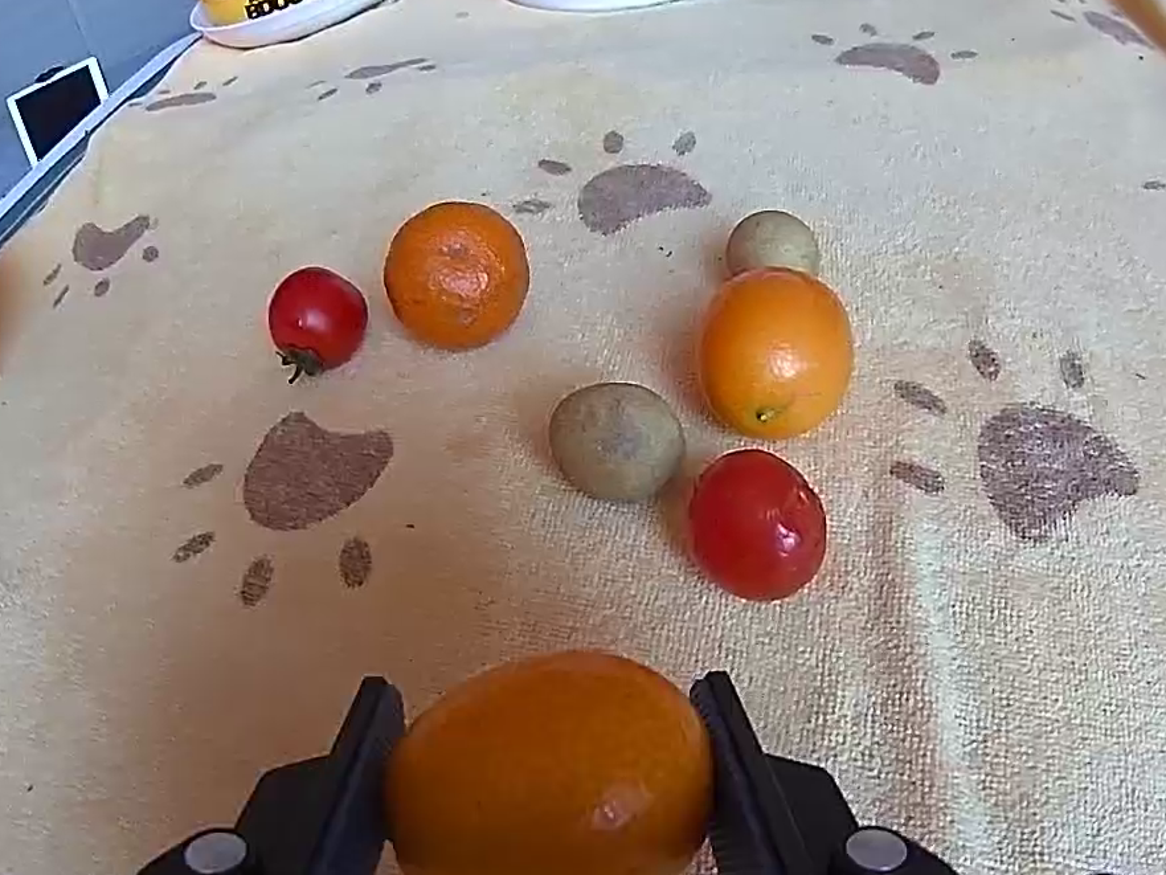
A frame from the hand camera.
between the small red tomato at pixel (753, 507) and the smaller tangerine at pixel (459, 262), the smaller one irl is the small red tomato.
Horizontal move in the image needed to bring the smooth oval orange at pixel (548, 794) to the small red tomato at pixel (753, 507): right.
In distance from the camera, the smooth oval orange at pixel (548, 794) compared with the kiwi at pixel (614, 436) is closer.
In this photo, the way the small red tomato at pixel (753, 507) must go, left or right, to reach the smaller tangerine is left.
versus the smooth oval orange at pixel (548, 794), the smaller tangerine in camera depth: farther
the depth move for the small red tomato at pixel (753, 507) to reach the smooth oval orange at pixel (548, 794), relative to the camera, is closer
